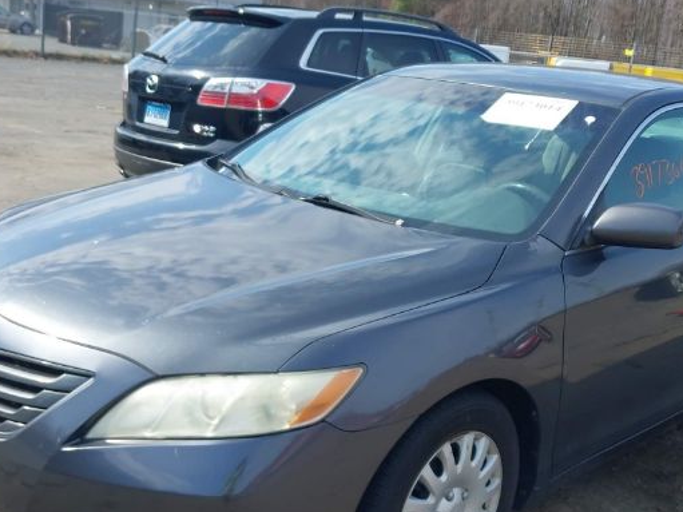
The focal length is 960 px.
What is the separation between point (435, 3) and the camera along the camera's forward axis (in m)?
67.2

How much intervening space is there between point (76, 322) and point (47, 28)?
46.2 m

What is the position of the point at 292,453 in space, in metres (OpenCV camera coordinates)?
(-0.12, 0.50, 2.39)

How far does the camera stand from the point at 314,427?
7.94 ft

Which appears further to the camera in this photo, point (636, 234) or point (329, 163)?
point (329, 163)

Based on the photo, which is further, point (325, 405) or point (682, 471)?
point (682, 471)

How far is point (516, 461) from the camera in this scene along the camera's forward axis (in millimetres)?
3080

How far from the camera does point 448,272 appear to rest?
294cm

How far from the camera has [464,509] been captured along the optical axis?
9.56 ft

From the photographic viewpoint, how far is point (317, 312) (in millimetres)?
2637

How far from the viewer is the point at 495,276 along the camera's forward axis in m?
2.99

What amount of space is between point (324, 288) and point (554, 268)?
0.85 metres

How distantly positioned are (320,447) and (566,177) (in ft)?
5.01

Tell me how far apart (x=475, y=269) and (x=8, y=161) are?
8487 millimetres

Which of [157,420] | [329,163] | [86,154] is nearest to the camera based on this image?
[157,420]

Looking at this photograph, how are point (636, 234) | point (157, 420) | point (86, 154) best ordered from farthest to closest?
1. point (86, 154)
2. point (636, 234)
3. point (157, 420)

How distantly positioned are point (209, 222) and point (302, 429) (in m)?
1.13

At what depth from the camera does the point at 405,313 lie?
270cm

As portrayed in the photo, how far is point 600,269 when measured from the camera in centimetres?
330

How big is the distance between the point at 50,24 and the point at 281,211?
44.9 metres

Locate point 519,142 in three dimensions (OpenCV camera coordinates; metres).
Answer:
(0.68, -0.44, 3.66)

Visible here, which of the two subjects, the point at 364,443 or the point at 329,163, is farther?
the point at 329,163

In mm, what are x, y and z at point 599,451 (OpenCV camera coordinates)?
(961, 727, 3492)
